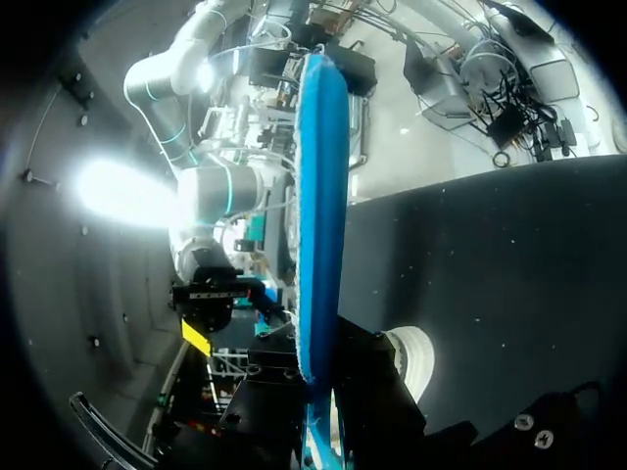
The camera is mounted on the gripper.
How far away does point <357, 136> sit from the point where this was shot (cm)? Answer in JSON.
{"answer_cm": 170}
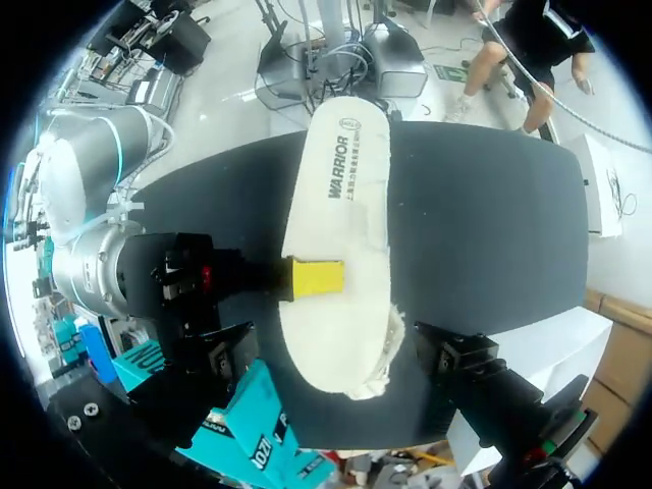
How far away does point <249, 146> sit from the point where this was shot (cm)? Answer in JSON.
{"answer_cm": 32}
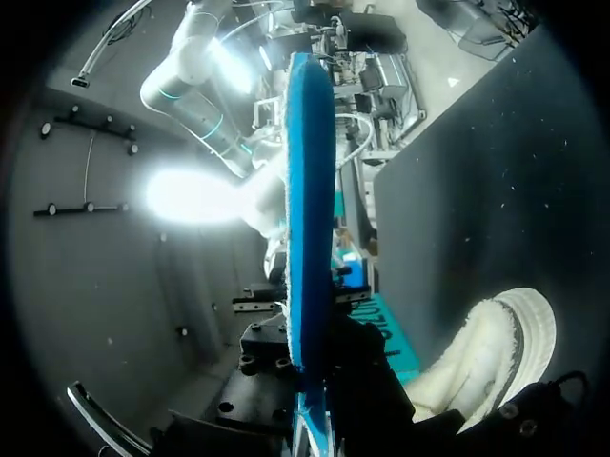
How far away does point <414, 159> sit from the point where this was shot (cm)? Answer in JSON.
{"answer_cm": 28}
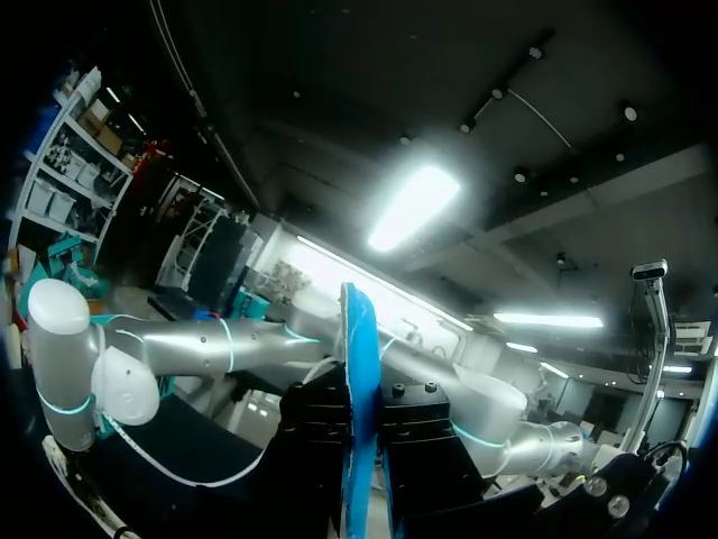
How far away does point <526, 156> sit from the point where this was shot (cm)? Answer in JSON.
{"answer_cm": 166}
